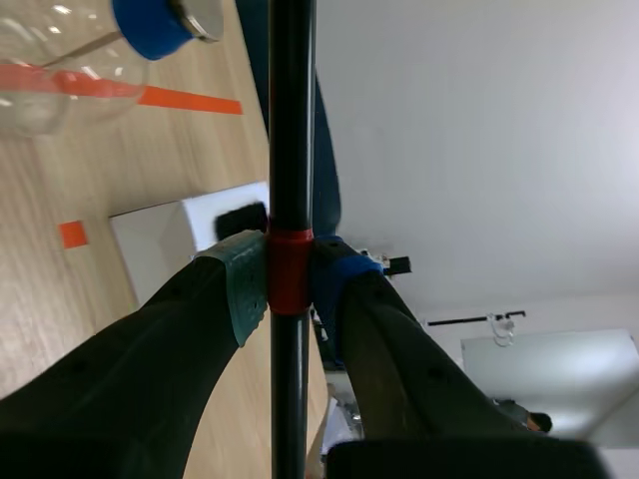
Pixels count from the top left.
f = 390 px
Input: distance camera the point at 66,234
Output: 28.7 centimeters
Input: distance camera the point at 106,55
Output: 23.6 centimeters
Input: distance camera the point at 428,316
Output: 240.5 centimeters
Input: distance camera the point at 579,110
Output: 129.6 centimeters
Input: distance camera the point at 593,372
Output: 227.2 centimeters
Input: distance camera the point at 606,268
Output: 189.4 centimeters
